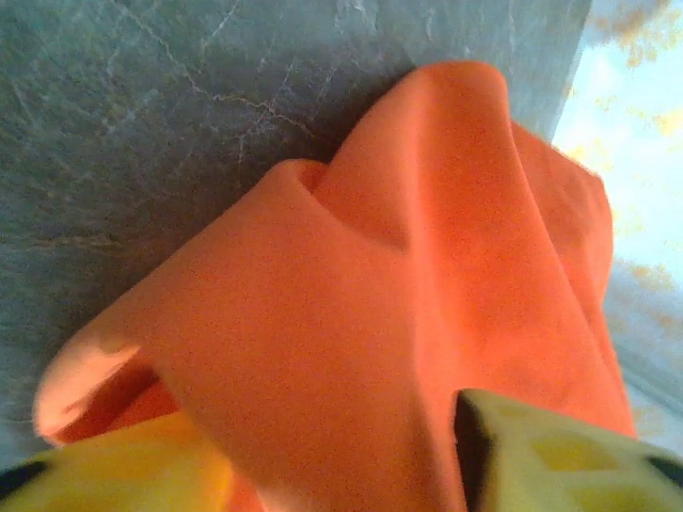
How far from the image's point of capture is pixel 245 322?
0.094 m

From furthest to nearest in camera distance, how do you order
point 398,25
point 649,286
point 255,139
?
1. point 649,286
2. point 398,25
3. point 255,139

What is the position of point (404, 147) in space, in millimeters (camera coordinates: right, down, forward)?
(24, -38, 146)

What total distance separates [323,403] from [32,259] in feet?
0.261

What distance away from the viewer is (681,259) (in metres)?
0.469

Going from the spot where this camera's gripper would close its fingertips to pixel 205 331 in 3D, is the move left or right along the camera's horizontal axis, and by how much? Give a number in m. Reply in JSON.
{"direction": "left", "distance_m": 0.030}

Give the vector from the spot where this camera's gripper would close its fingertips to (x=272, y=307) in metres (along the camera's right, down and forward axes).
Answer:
(-0.016, -0.023, 0.004)

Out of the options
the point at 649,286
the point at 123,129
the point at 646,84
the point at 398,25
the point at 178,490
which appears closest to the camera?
the point at 178,490

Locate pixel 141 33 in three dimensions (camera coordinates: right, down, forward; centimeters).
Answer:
(-4.4, -5.0, 9.4)

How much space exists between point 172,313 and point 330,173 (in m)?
0.069

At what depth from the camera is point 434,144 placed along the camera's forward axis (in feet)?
0.543

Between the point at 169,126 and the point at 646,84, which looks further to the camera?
the point at 646,84

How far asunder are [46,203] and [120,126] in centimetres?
2.5

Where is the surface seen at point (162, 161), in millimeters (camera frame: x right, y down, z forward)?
(-48, -26, 115)

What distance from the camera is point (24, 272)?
102mm

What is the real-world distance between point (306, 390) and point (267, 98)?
8.9 centimetres

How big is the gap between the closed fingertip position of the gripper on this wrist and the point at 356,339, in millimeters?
16

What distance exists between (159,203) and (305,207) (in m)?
0.043

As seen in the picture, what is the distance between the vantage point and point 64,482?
6.0 centimetres

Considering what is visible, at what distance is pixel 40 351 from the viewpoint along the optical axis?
0.117 metres

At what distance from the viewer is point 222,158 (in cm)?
12.9

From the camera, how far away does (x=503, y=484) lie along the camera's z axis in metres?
0.069

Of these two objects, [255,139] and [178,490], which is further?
[255,139]

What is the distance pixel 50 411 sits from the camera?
0.368 ft

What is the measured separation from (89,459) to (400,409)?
60 millimetres

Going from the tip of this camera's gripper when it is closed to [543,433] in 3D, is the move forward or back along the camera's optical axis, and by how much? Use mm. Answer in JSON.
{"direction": "back", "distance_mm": 23}

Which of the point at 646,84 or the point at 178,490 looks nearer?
the point at 178,490
